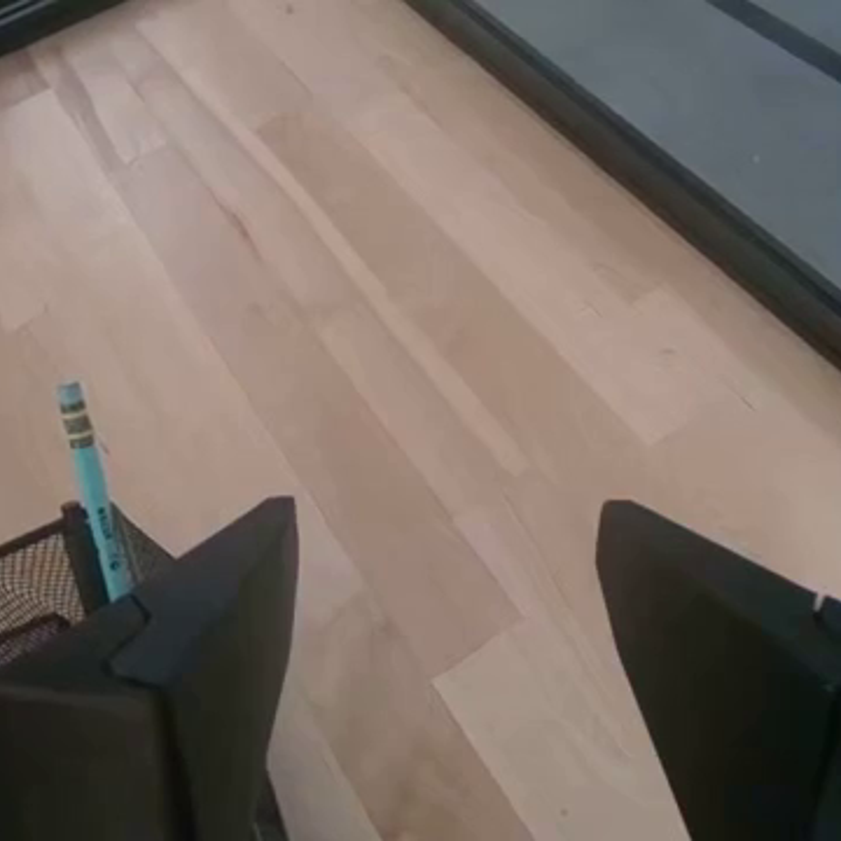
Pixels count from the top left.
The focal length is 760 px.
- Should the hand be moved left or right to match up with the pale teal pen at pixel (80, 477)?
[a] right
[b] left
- [b] left
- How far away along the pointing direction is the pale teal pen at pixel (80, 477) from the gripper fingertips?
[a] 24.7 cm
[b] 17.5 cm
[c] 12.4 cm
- [c] 12.4 cm
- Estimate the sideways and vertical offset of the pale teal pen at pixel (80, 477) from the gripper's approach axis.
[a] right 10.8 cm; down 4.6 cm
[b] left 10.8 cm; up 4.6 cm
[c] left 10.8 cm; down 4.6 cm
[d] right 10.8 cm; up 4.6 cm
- [c] left 10.8 cm; down 4.6 cm
